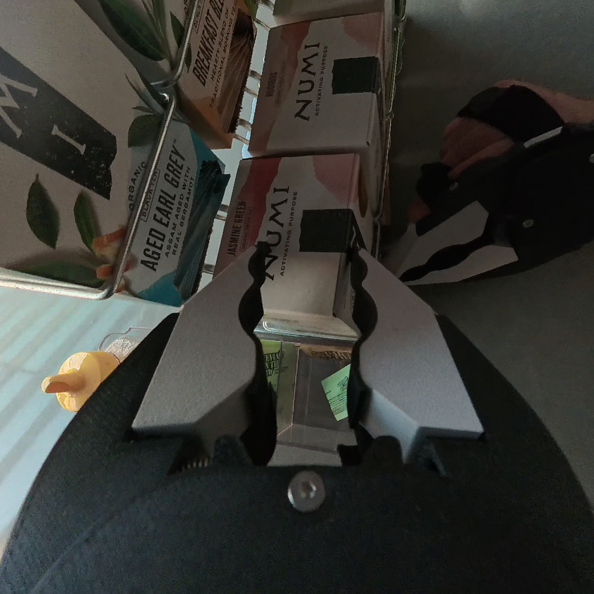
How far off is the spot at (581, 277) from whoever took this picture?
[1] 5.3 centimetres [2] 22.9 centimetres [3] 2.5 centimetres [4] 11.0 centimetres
[2]
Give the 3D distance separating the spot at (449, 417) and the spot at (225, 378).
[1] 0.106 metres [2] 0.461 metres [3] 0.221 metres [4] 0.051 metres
[4]
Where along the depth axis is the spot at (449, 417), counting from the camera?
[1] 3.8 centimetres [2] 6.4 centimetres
[2]
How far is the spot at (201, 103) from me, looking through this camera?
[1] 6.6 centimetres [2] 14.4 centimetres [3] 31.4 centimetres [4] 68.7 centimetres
[2]
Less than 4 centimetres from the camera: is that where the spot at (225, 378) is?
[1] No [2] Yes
[1]
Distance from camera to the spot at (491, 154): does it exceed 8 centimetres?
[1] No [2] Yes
[2]
